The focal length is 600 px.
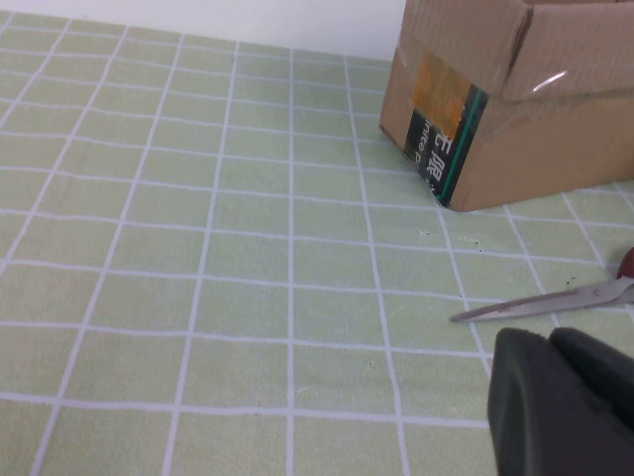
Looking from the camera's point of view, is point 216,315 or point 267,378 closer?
point 267,378

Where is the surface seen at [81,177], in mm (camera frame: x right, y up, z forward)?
(-141, 42, 367)

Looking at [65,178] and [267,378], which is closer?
[267,378]

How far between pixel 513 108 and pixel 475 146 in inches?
1.18

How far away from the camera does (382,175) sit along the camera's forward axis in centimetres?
41.1

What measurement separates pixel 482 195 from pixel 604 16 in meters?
0.120

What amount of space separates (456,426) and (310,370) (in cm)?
6.9

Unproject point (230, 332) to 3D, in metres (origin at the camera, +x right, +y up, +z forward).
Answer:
(-0.040, -0.042, 0.290)

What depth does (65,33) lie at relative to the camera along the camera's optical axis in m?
0.511

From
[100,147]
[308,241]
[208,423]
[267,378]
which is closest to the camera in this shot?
[208,423]

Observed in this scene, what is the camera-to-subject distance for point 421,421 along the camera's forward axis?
0.265 m

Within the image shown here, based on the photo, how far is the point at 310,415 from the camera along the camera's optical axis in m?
0.261

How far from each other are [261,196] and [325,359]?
0.130 meters

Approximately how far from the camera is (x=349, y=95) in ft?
1.618

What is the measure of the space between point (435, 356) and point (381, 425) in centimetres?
5.1

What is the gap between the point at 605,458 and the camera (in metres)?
0.067

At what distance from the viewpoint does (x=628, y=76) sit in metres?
0.357

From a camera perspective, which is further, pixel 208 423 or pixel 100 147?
pixel 100 147

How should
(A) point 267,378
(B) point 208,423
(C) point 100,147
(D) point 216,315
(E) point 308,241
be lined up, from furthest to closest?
1. (C) point 100,147
2. (E) point 308,241
3. (D) point 216,315
4. (A) point 267,378
5. (B) point 208,423

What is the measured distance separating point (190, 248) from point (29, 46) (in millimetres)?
276

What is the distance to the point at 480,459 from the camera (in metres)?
0.254

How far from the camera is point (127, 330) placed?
0.283 m

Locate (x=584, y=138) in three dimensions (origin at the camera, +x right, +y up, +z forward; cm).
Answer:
(17.5, 6.9, 38.8)
